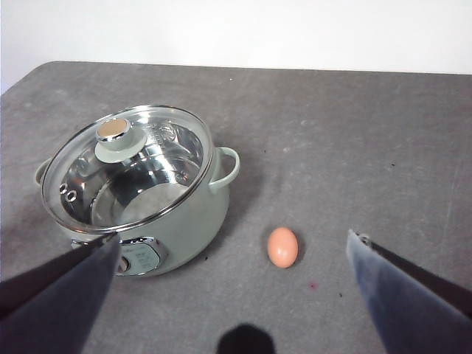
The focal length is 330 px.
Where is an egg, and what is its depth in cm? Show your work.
Pixel: (282, 243)
Edges: (282, 227), (282, 267)
Apparent span = 267 - 227 = 40 px
Physical span: about 5.4 cm
Distance = focal length * physical span / apparent span = 330 * 5.4 / 40 = 44.6 cm
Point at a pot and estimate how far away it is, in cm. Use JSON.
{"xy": [140, 176], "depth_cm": 54.6}
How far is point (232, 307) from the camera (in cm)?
44.1
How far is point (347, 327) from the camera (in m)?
0.404
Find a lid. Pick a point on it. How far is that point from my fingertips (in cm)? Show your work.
Where the fingertips would meet: pixel (241, 240), depth: about 13.4 cm
Lid: pixel (133, 164), depth: about 52.8 cm
Ahead = object depth - fingertip depth = 52.8 - 13.4 = 39.4 cm
Right of the fingertips: about -17.1 cm
Down from the fingertips: about -4.5 cm
Distance = sqrt(ahead^2 + right^2 + down^2) = sqrt(39.4^2 + (-17.1)^2 + (-4.5)^2) = 43.2 cm
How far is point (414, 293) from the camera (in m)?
0.094
